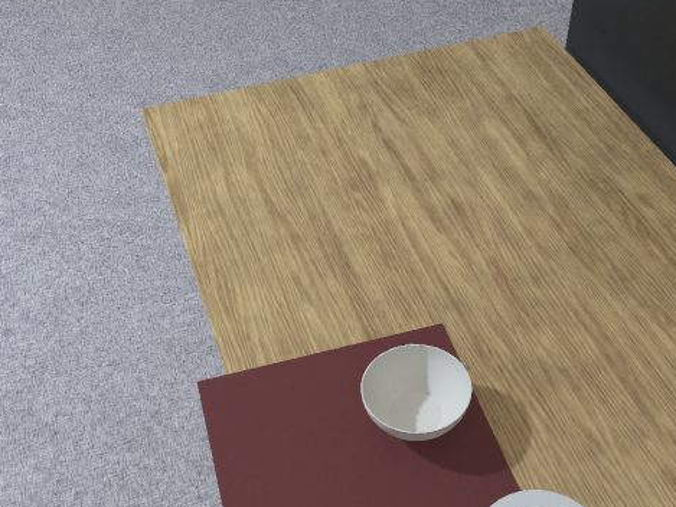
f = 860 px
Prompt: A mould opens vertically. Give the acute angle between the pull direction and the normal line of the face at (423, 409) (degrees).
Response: 0

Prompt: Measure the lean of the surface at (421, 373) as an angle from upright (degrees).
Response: 37

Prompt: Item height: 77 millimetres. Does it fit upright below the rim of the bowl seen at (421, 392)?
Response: Nope.

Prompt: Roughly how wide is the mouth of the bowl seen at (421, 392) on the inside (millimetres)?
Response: 102

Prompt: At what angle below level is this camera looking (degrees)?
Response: 44

